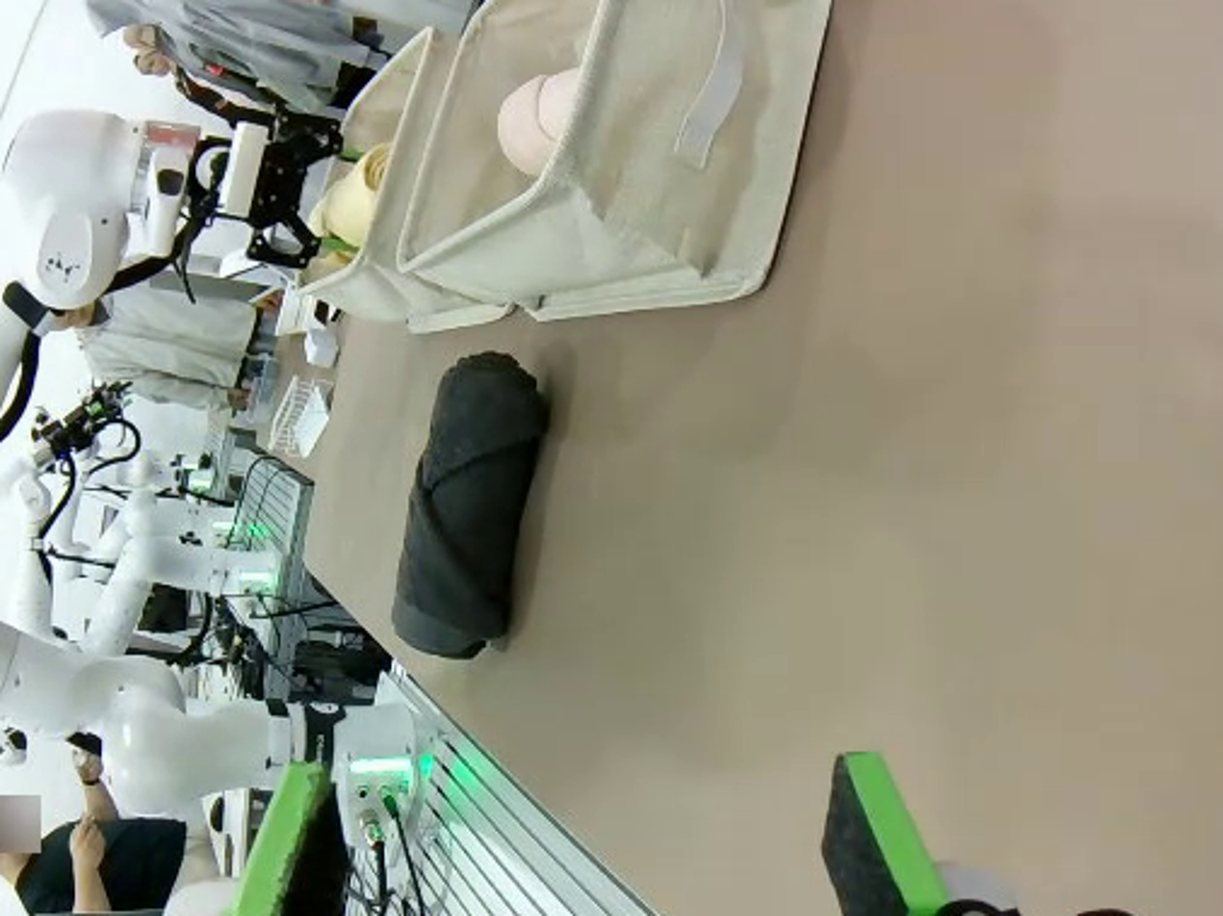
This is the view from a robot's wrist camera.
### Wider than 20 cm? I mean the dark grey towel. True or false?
False.

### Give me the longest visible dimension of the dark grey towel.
Around 21.0 cm.

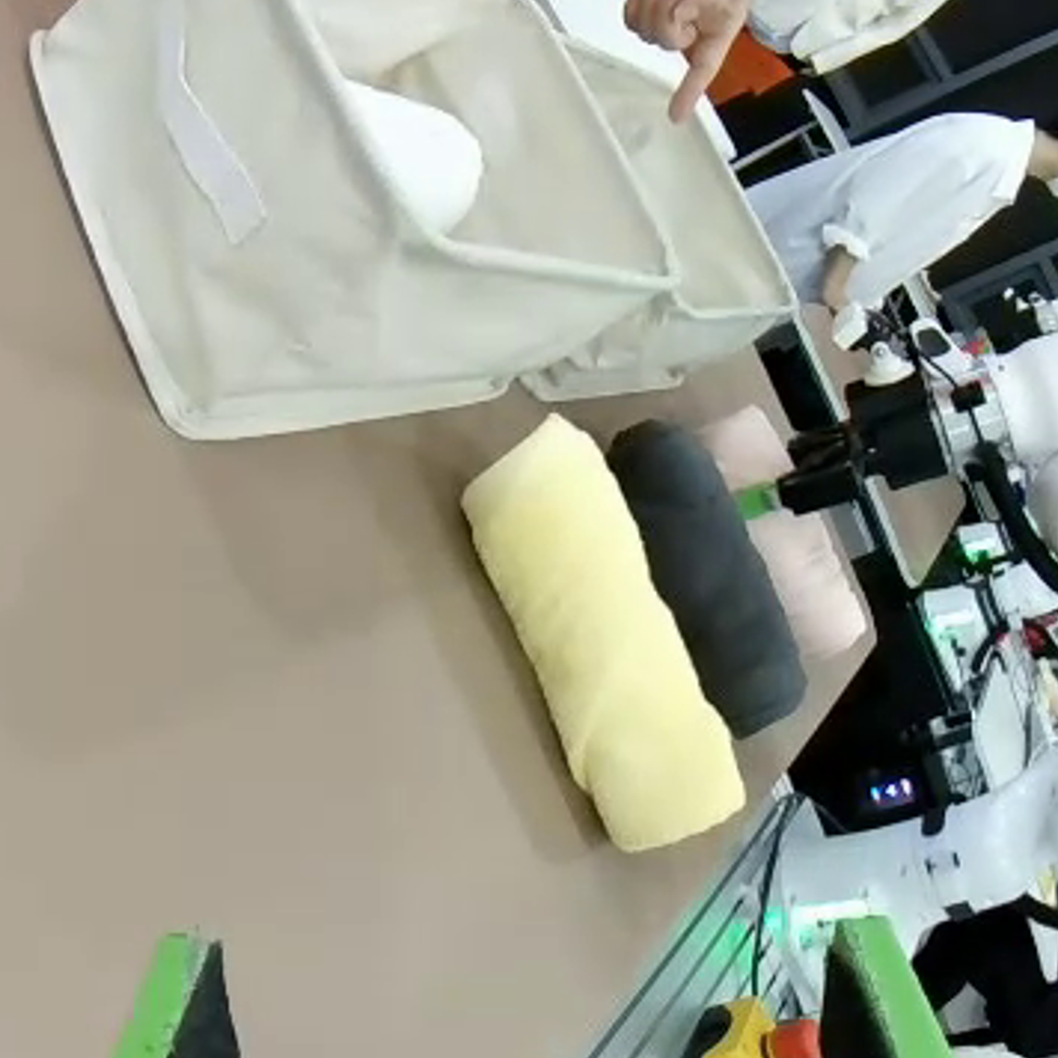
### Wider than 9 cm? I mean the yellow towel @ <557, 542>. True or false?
False.

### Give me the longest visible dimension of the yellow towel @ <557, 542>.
Around 21.0 cm.

